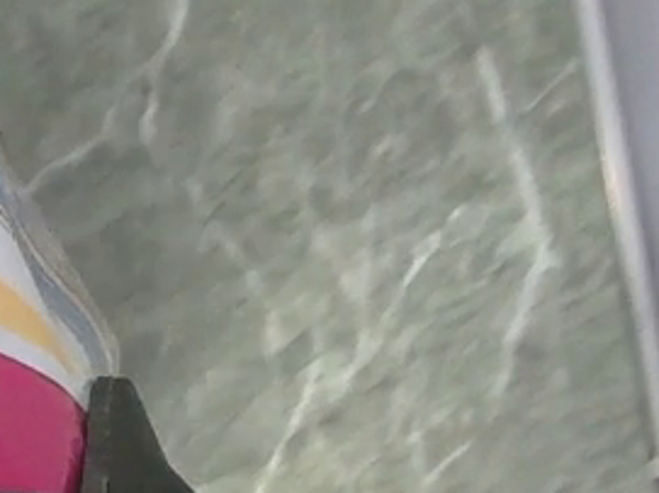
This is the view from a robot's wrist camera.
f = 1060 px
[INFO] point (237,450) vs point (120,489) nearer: point (120,489)
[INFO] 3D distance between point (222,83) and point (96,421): 31.5 cm
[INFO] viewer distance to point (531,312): 48.6 cm
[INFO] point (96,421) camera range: 11.6 cm
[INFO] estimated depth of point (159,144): 41.7 cm
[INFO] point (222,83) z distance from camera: 42.0 cm
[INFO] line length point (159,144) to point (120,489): 33.2 cm
